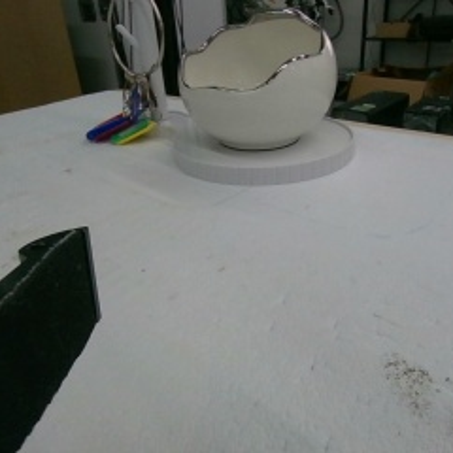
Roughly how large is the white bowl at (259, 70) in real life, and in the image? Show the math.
Actual span ≈ 12.0 cm
Edges: (189, 112), (332, 56)
Span in pixels = sqrt((332 - 189)^2 + (112 - 56)^2) = 154 px
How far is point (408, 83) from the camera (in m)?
2.405
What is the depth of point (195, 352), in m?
0.171
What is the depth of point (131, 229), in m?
0.268
